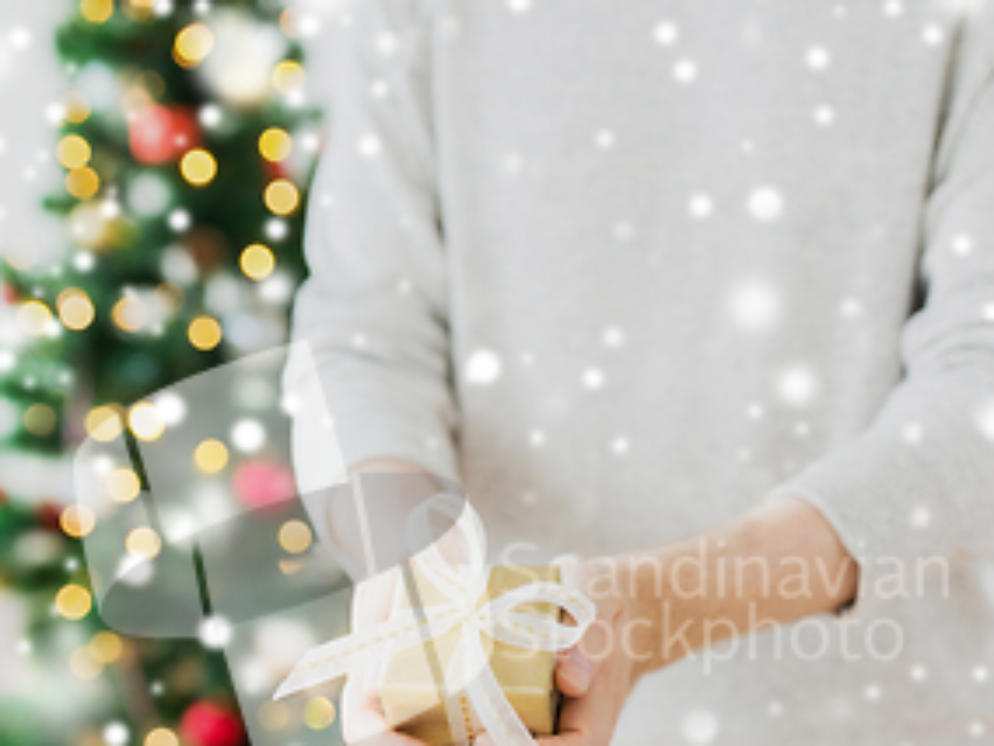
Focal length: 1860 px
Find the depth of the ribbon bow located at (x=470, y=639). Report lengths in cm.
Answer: 75.5cm
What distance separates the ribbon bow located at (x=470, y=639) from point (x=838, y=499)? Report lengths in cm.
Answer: 19.0cm
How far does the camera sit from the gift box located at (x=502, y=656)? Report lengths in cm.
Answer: 75.5cm
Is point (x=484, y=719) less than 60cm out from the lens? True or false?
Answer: false
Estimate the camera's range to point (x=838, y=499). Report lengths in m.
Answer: 0.832m
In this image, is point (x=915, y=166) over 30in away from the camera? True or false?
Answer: true
